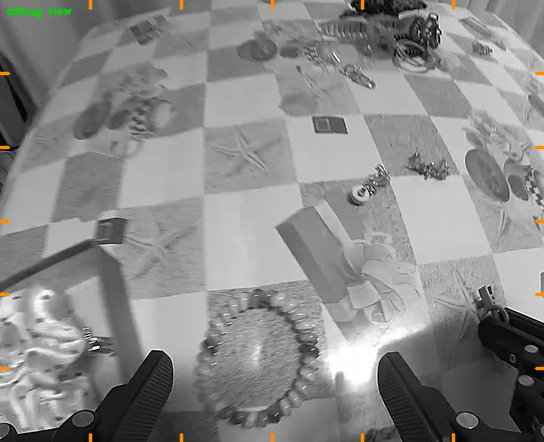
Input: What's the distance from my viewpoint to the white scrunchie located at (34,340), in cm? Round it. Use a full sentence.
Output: Looking through the camera, the white scrunchie located at (34,340) is about 11 centimeters away.
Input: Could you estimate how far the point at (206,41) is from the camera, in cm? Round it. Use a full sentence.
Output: In this image, the depth of the point at (206,41) is roughly 32 centimeters.
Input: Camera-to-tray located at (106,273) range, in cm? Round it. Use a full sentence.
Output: As far as I can tell, the tray located at (106,273) is 15 centimeters from the camera.
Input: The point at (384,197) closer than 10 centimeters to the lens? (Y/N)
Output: N
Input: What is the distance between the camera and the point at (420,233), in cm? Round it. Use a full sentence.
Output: From the lens, the point at (420,233) is about 19 centimeters away.
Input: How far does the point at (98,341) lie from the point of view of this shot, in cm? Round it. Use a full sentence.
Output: The z-distance from the camera to the point at (98,341) is 15 centimeters.
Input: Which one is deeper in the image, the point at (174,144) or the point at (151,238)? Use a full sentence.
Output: Comparing the point at (151,238) with the point at (174,144), the object at greater depth is the point at (174,144).
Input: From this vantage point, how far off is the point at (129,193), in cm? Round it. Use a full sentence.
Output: In this image, the depth of the point at (129,193) is roughly 21 centimeters.
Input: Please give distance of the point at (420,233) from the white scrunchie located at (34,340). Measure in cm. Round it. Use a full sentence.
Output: Measured in 3D, the distance from the point at (420,233) to the white scrunchie located at (34,340) is 23 centimeters.
